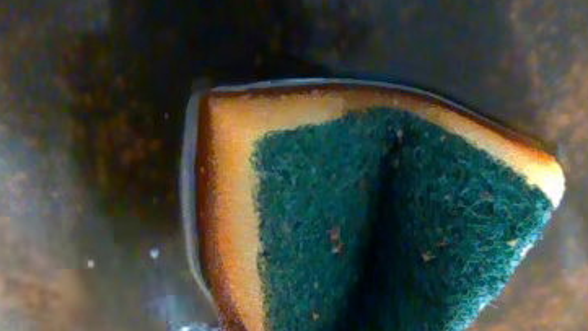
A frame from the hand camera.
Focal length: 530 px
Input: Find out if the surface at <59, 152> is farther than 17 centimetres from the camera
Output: no
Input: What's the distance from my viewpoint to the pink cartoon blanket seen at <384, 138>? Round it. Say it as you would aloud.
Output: pink cartoon blanket not visible
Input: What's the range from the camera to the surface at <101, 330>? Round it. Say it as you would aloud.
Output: ten centimetres
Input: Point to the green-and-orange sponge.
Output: <372, 248>
